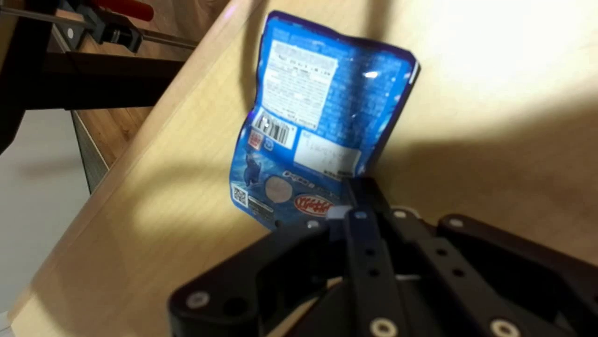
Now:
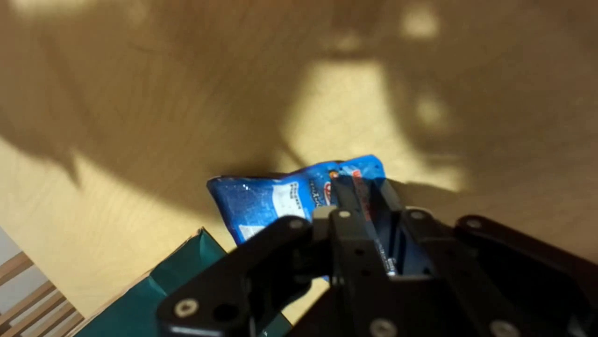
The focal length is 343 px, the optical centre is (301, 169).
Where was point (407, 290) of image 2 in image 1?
on the gripper
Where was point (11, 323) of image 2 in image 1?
out of view
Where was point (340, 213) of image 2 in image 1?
on the gripper
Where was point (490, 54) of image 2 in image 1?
out of view
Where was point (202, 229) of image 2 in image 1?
out of view
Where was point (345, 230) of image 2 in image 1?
on the gripper
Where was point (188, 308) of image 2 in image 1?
on the gripper
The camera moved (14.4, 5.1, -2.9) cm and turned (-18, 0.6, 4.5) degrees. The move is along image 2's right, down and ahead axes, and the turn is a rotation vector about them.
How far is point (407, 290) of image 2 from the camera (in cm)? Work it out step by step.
Same point in image 1: it moves with the camera, so can't triangulate
Depth ~ 9.2 cm
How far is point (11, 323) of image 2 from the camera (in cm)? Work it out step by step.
Same point in image 1: out of view, so can't triangulate
Depth ~ 95.2 cm
